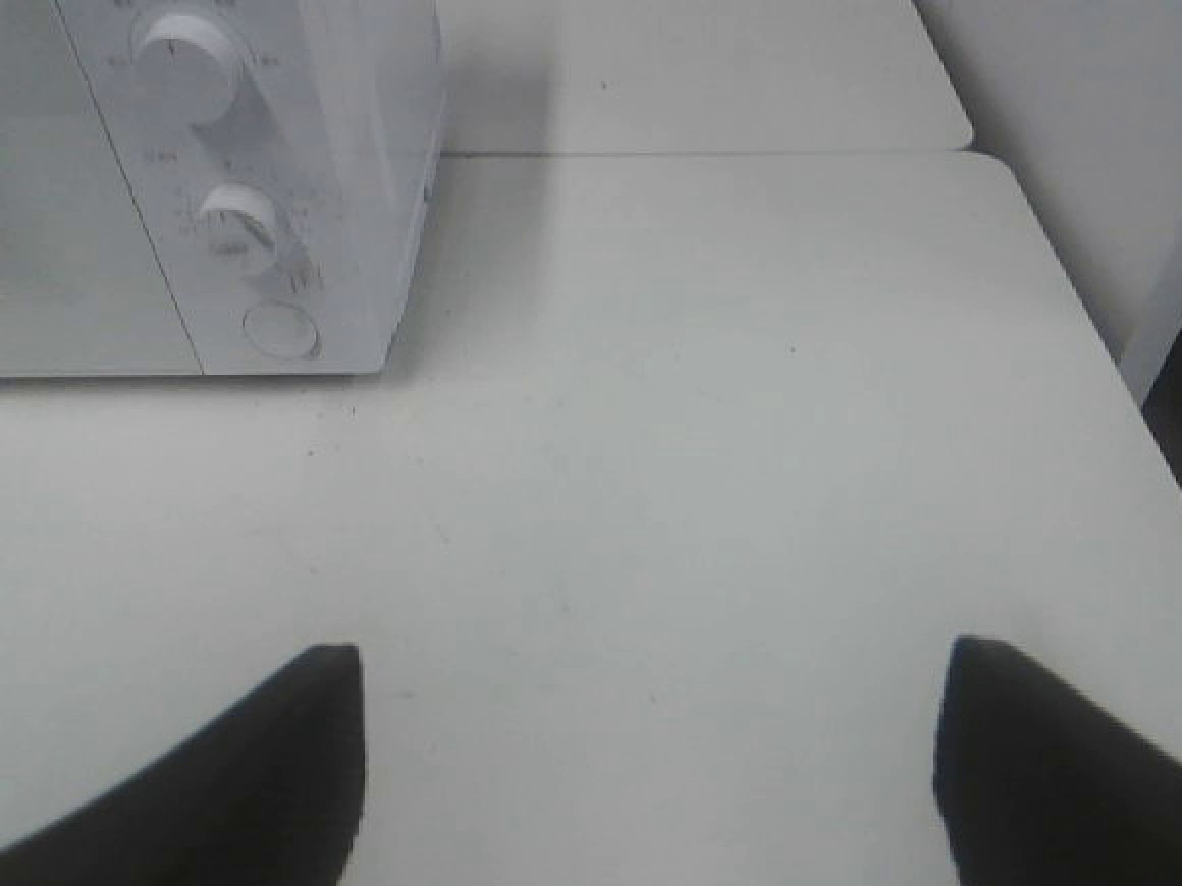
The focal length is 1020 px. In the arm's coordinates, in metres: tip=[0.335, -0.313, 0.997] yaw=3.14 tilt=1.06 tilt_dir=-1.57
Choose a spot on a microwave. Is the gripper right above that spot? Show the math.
Microwave: at (219, 161)
Where the gripper would land: below the image
Error right in the image ≈ -0.180 m
Error up in the image ≈ 0.329 m
Image right, in the arm's axes = (cos(yaw), sin(yaw)) = (cos(3.14), sin(3.14)) = (-1.000, 0.002)
Image up, in the arm's axes = (-sin(yaw), cos(yaw)) = (-0.002, -1.000)
Move = error right × image right + error up × image up = -0.180 × (-1.000, 0.002) + 0.329 × (-0.002, -1.000) = (0.179, -0.329) m
Target = tip + move = (0.335, -0.313) + (0.179, -0.329) = (0.514, -0.642) m
Length of the move = √(0.179² + (-0.329)²) = 0.375 m
Lined up (within 0.02 m)? 0.375 ≥ 0.02, so no
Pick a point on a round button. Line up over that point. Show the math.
Round button: at (282, 330)
Where the gripper would land: below the image
Error right in the image ≈ -0.175 m
Error up in the image ≈ 0.323 m
Image right, in the arm's axes = (cos(yaw), sin(yaw)) = (cos(3.14), sin(3.14)) = (-1.000, 0.002)
Image up, in the arm's axes = (-sin(yaw), cos(yaw)) = (-0.002, -1.000)
Move = error right × image right + error up × image up = -0.175 × (-1.000, 0.002) + 0.323 × (-0.002, -1.000) = (0.174, -0.323) m
Target = tip + move = (0.335, -0.313) + (0.174, -0.323) = (0.509, -0.636) m
Length of the move = √(0.174² + (-0.323)²) = 0.367 m
Lined up to begin with (within 0.02 m)? 0.367 ≥ 0.02, so no
